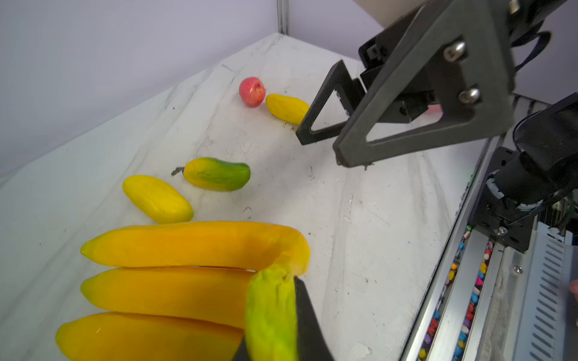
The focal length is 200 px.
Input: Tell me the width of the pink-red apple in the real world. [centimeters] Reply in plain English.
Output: To fit around the pink-red apple, the fingers should spread 6.0 centimetres.
